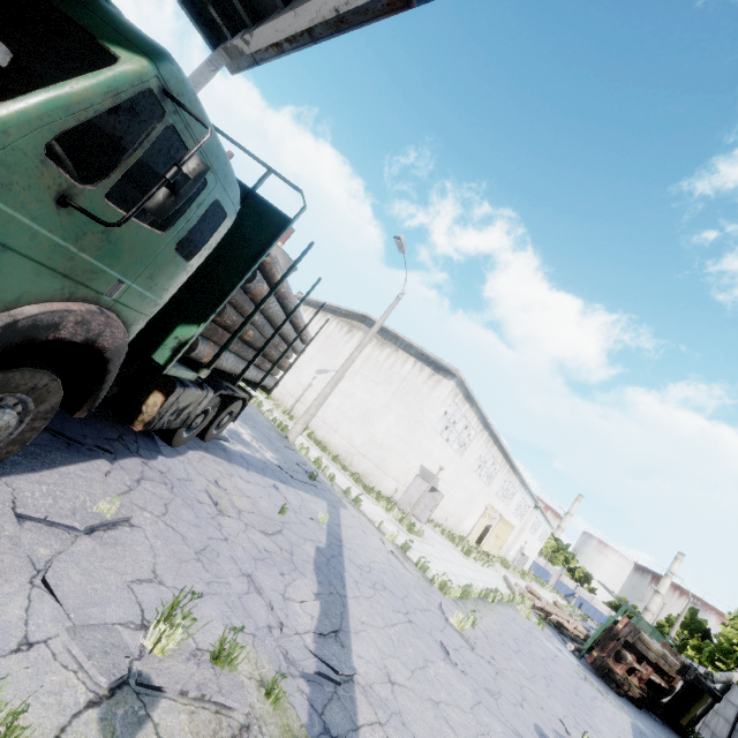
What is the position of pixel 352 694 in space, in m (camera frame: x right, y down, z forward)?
(-0.19, 3.75, 4.25)

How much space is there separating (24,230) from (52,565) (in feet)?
8.67

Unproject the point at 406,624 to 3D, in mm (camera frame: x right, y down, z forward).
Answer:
(728, 4959, 7164)

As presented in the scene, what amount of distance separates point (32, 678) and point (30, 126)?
3255 mm

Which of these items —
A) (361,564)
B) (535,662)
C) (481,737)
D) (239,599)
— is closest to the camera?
(239,599)

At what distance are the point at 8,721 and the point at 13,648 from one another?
0.46 meters

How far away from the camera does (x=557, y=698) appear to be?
962 cm

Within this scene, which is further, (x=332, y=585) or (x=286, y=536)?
(x=286, y=536)

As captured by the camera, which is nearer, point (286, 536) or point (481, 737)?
point (481, 737)

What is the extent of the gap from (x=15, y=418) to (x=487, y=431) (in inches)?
1039

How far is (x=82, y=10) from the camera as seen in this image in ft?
7.29

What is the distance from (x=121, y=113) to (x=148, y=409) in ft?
11.4

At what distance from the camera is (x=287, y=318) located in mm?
6844

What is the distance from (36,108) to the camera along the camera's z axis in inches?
74.7

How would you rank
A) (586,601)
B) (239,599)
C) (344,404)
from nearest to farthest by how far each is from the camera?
(239,599), (344,404), (586,601)

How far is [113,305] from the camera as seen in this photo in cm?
322

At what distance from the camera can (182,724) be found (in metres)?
2.69

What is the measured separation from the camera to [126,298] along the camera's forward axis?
3.30 metres

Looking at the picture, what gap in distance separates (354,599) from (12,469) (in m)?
5.38

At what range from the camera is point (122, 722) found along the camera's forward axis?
2.44 m

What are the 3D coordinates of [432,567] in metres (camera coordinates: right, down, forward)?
(2.35, 7.31, 13.55)

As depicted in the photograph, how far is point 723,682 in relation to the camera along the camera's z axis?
20.0 m

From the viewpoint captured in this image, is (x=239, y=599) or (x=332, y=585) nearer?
(x=239, y=599)
